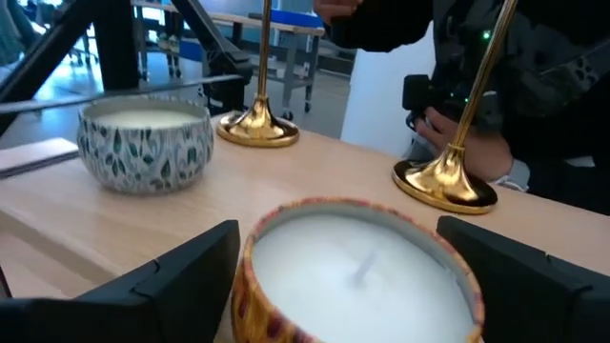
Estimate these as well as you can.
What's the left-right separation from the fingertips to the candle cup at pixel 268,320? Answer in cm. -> Left: 1.8 cm.
